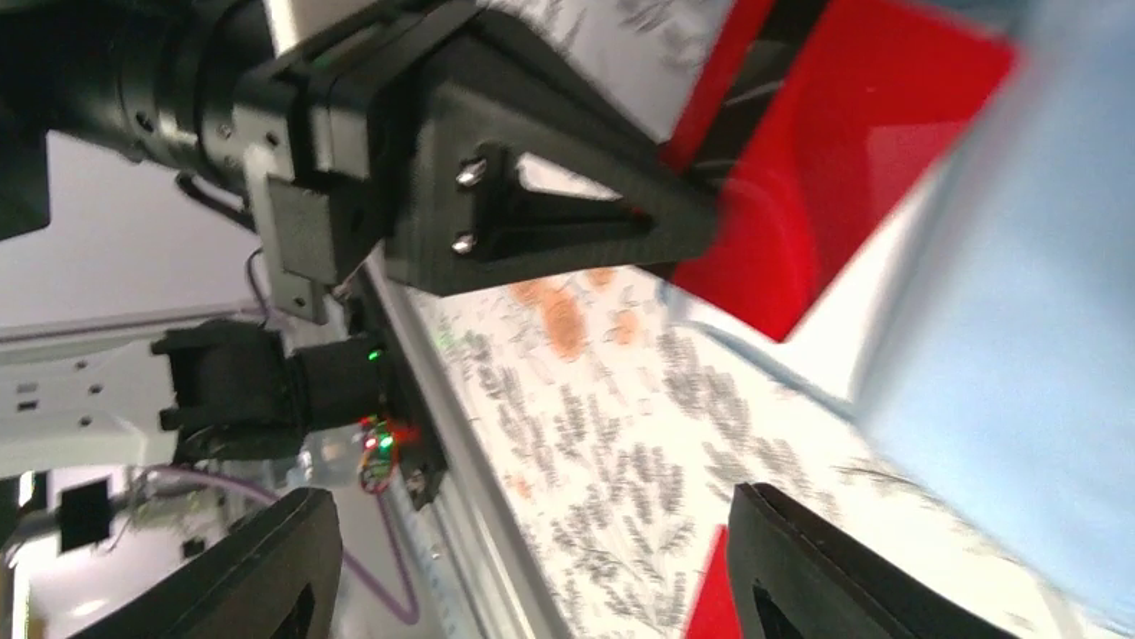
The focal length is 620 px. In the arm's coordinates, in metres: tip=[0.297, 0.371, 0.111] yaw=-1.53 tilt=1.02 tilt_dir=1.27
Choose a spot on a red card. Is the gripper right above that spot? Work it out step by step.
Red card: pixel (835, 150)
Spot straight below the gripper: (898, 400)
Error right in the picture: about -0.010 m
Error up in the picture: about 0.058 m
Picture right, in the arm's axes = (cos(yaw), sin(yaw)) = (cos(-1.53), sin(-1.53)) = (0.041, -0.999)
Picture up, in the arm's axes = (-sin(yaw), cos(yaw)) = (0.999, 0.041)
Move = error right * picture right + error up * picture up = -0.010 * (0.041, -0.999) + 0.058 * (0.999, 0.041) = (0.058, 0.012) m
New position = tip + move = (0.297, 0.371) + (0.058, 0.012) = (0.355, 0.383) m
Length of the move = sqrt(0.058^2 + 0.012^2) = 0.059 m
Lined up (within 0.02 m)? 0.059 >= 0.02, so no
